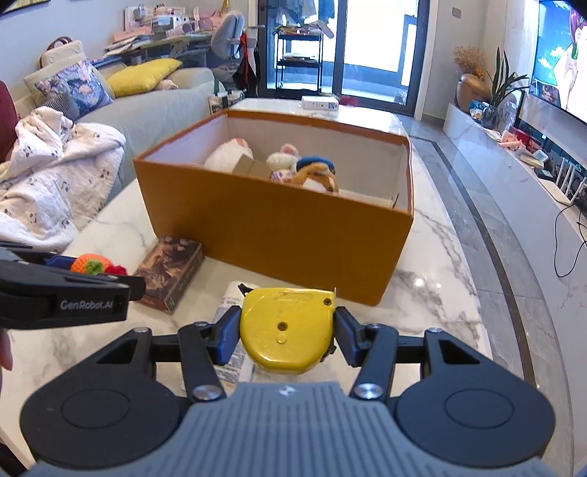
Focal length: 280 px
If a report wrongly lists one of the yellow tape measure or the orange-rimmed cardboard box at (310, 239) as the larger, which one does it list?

the yellow tape measure

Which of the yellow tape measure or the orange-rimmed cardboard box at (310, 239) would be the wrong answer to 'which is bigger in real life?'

the yellow tape measure

